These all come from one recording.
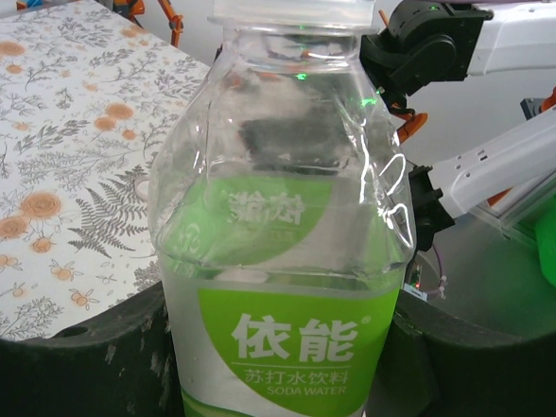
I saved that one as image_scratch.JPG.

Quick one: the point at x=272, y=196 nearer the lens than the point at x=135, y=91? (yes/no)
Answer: yes
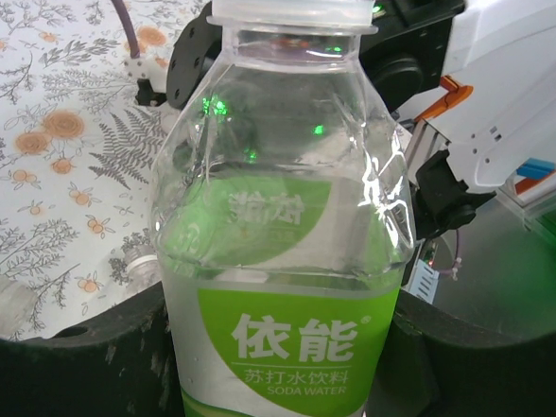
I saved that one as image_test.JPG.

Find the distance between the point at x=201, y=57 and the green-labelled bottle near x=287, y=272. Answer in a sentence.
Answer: distance from the point at x=201, y=57 to the green-labelled bottle near x=287, y=272 is roughly 18.1 centimetres
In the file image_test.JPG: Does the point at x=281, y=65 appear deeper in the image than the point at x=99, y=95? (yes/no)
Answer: no
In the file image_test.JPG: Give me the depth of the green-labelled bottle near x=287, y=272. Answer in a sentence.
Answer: The z-distance from the camera to the green-labelled bottle near x=287, y=272 is 7.0 centimetres.
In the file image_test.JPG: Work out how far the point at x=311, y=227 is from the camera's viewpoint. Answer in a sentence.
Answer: The distance between the lens and the point at x=311, y=227 is 6.9 centimetres.
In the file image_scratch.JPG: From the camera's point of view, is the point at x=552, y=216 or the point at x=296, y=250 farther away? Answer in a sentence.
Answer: When the point at x=296, y=250 and the point at x=552, y=216 are compared by camera distance, the farther is the point at x=552, y=216.
